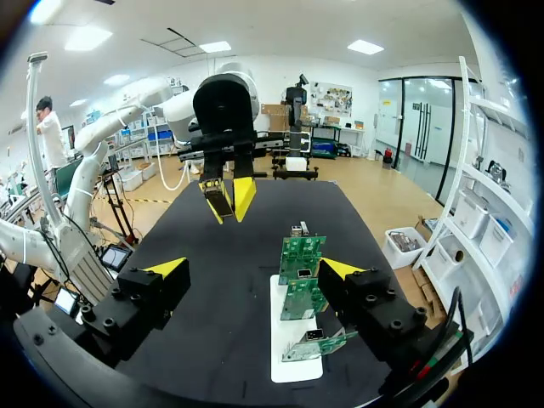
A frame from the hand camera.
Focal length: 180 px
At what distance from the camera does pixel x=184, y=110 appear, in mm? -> 301 millimetres.
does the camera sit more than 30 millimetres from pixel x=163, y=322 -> Yes.
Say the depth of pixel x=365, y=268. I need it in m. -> 0.352 metres.
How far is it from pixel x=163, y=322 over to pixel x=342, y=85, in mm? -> 4859 millimetres.
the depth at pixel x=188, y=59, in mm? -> 3077 millimetres.
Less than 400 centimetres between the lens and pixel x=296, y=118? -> Yes.
